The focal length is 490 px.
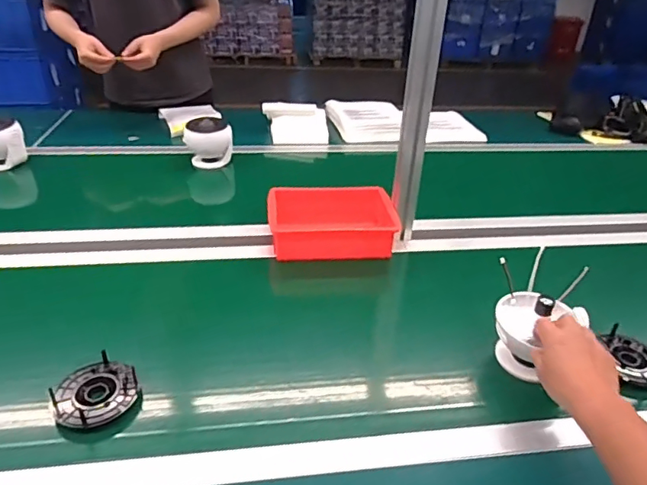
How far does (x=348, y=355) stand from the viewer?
114.9 cm

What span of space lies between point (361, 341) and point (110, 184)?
1.22 metres

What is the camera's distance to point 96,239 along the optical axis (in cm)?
96.2

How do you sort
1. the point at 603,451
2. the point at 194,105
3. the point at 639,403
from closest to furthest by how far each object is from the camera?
1. the point at 603,451
2. the point at 639,403
3. the point at 194,105

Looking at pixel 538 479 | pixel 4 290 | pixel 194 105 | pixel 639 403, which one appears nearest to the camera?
pixel 538 479

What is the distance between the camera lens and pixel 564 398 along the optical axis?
559 mm

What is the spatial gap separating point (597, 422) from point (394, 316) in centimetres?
59.8

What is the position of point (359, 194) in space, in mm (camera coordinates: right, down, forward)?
(77, -103, 1038)

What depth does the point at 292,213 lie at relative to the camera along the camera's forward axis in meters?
1.02

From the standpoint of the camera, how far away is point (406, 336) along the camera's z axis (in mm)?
1106

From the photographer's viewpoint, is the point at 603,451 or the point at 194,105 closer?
the point at 603,451

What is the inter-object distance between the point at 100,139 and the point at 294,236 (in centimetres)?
88.3

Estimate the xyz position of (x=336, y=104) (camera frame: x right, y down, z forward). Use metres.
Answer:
(0.041, -0.447, 1.585)

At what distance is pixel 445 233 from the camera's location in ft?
3.28

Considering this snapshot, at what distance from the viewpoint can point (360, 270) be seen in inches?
41.75

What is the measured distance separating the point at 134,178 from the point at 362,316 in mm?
1153

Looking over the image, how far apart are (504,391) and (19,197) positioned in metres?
1.22

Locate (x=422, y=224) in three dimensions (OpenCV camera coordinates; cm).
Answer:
(20.2, -3.7, 100.6)

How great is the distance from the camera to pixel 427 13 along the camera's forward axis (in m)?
0.77

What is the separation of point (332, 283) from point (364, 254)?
152mm

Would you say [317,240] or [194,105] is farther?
[194,105]

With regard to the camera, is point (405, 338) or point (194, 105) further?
point (194, 105)

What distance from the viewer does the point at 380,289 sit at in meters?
1.08
